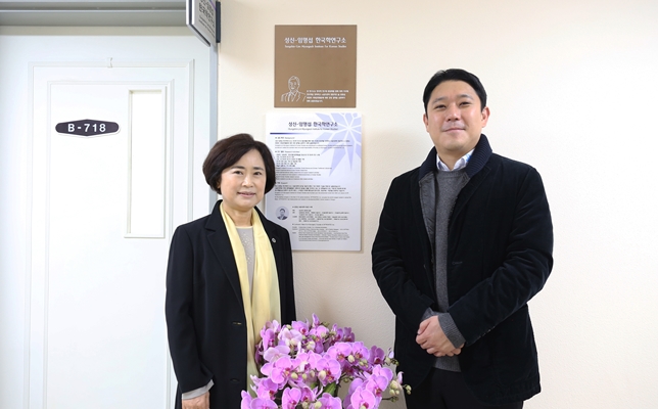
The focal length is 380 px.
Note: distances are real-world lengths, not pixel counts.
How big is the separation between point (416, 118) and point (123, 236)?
1497mm

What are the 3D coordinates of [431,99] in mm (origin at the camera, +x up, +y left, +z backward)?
(365, -358, -1320)

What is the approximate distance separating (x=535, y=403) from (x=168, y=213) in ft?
6.18

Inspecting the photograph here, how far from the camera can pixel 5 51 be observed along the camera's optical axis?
73.0 inches

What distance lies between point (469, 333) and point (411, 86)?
3.39 feet

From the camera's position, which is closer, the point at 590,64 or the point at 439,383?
the point at 439,383

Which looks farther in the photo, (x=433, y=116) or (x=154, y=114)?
(x=154, y=114)

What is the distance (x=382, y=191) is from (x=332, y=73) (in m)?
0.56

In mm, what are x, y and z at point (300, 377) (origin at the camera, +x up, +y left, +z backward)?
(-471, 76, -1031)

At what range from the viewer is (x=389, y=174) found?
1668mm

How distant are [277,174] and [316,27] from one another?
0.65 metres

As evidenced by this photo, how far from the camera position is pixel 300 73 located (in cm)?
164

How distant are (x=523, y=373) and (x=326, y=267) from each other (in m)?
0.83

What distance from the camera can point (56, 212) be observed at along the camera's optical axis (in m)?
1.86

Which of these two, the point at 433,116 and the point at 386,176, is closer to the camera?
the point at 433,116

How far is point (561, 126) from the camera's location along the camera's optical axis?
164 cm

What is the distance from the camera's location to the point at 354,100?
5.38 feet

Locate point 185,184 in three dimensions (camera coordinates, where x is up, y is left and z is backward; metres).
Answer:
(0.10, 0.70, -1.84)

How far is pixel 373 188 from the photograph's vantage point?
167cm

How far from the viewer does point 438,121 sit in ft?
4.23

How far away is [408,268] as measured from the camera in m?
1.36
